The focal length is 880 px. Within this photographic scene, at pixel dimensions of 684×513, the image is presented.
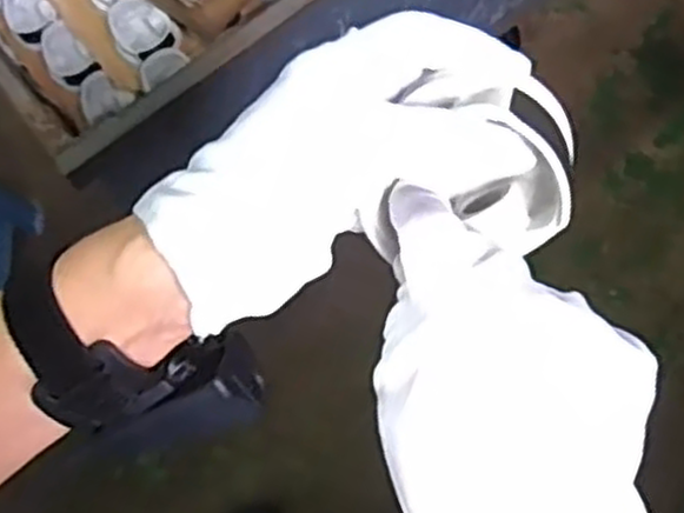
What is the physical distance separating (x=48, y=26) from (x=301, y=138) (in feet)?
2.75

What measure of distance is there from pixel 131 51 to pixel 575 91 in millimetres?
836

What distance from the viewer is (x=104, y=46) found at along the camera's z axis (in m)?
1.04

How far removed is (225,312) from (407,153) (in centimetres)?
9.9

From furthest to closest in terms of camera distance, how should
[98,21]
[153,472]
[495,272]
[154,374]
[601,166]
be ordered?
[601,166] → [153,472] → [98,21] → [154,374] → [495,272]

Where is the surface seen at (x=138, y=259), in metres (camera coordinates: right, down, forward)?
(-0.067, 0.001, 0.291)

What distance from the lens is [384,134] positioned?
1.143ft

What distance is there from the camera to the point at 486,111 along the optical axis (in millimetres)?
308

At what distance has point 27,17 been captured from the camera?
3.451 feet

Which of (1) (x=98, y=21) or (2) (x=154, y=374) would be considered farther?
(1) (x=98, y=21)

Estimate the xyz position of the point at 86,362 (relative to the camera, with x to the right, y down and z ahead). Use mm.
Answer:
(-88, 36, 305)

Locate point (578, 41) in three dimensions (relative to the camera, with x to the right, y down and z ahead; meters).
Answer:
(0.422, -0.383, 1.543)

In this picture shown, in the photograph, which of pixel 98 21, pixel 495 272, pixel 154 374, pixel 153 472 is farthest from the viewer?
pixel 153 472

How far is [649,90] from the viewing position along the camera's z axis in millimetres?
1467

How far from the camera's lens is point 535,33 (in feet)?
5.21

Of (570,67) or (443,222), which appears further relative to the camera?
(570,67)

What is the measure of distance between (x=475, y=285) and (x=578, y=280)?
4.158 ft

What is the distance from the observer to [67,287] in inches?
11.78

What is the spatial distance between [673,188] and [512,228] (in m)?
1.22

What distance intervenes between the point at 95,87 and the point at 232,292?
787 millimetres

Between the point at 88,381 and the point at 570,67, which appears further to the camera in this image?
the point at 570,67

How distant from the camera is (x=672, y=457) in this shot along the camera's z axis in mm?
1385

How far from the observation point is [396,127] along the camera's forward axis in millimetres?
350
